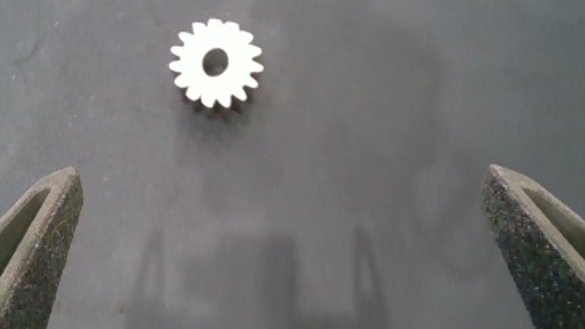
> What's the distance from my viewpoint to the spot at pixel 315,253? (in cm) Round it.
27 cm.
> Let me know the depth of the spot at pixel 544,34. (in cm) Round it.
30 cm.
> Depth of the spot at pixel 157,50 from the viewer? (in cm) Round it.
27 cm.
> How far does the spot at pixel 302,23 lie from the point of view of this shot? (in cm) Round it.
28 cm.
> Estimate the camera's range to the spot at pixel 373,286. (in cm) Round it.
27 cm.
